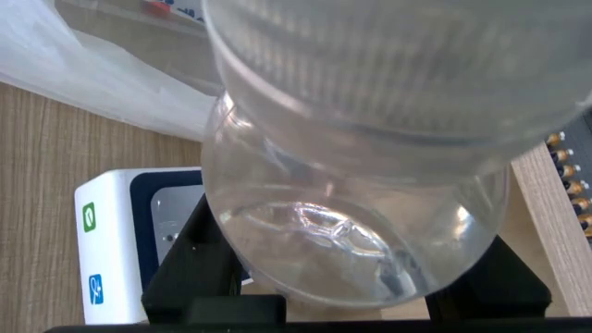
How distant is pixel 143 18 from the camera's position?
0.308 m

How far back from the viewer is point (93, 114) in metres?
0.238

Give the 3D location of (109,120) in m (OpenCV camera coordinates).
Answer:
(-0.153, -0.035, 0.245)

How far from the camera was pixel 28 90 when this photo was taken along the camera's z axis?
211mm

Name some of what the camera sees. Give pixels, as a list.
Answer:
- bottle (361, 213)
- scanner (120, 240)

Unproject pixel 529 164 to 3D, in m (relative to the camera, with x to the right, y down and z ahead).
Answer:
(0.168, 0.000, 0.215)

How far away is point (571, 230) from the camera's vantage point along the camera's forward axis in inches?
7.86

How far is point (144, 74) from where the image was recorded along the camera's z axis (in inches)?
8.53

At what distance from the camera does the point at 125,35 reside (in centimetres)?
29.1

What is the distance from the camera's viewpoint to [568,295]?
0.196 metres

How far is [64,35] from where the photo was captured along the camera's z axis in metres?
0.185
